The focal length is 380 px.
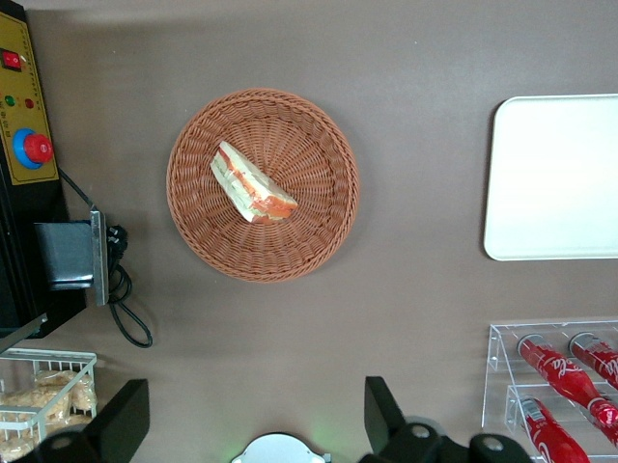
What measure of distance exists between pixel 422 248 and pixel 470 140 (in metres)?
0.192

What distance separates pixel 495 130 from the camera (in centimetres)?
59.2

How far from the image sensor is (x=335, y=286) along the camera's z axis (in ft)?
2.180

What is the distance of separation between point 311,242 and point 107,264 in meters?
0.342

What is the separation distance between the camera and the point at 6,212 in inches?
19.90

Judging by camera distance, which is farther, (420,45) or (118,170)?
(118,170)

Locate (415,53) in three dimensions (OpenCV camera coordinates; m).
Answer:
(0.159, -0.280, 0.569)

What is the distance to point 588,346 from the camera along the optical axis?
653mm

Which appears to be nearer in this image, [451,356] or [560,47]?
[560,47]

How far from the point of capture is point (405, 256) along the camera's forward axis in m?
0.648

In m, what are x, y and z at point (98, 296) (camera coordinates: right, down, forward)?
(-0.338, 0.096, 0.592)

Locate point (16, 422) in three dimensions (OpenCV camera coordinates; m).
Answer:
(-0.454, 0.288, 0.576)

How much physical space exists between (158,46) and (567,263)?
0.763 m

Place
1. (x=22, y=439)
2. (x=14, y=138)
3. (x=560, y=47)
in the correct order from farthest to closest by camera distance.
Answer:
(x=22, y=439) → (x=560, y=47) → (x=14, y=138)

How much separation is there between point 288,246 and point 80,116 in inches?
15.61

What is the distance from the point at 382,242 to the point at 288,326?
0.230 metres

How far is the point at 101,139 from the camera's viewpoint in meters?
0.609

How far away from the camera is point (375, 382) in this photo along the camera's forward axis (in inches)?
5.68

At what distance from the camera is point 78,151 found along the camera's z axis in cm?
61.5

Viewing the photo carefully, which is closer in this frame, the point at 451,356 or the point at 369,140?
the point at 369,140

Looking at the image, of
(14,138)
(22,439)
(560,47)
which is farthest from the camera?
(22,439)

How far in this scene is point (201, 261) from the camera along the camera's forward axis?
0.657m

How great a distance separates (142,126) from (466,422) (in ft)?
2.630
